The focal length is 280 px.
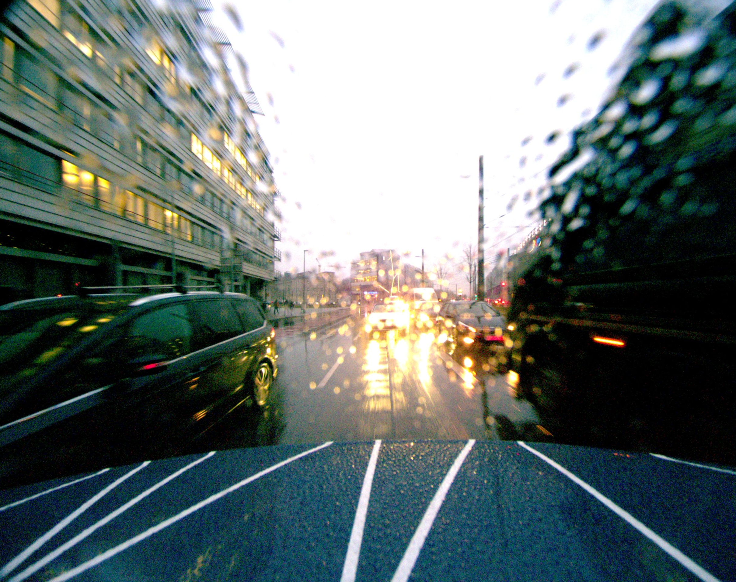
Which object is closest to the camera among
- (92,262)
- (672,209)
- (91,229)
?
(672,209)

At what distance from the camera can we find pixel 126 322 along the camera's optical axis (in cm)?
246

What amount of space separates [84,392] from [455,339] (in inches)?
314

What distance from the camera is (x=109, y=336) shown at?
7.27 feet

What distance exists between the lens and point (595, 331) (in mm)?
2195

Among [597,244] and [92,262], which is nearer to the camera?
[597,244]

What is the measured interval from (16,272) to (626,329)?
1825cm

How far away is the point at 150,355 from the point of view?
2.44 meters

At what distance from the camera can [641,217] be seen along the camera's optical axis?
2099 mm

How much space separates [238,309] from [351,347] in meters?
6.23

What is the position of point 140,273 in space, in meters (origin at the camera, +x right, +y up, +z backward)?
(-13.51, 0.99, -17.13)

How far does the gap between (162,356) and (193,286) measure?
2395 centimetres

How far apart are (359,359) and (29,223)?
1312 cm

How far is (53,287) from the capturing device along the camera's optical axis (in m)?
12.8

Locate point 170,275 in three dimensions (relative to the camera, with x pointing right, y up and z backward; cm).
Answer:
(-1358, 103, -1975)

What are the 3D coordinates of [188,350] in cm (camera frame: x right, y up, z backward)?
(-179, -60, -283)

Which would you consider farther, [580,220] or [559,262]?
[559,262]

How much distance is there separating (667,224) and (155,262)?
23.2 meters

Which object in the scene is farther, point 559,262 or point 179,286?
point 179,286

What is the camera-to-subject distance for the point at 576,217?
2.37 meters

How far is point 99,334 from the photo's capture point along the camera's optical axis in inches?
89.5

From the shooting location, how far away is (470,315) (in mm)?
9907

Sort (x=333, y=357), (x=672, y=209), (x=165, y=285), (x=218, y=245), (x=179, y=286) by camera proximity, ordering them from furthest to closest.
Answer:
(x=218, y=245) > (x=179, y=286) > (x=165, y=285) > (x=333, y=357) > (x=672, y=209)
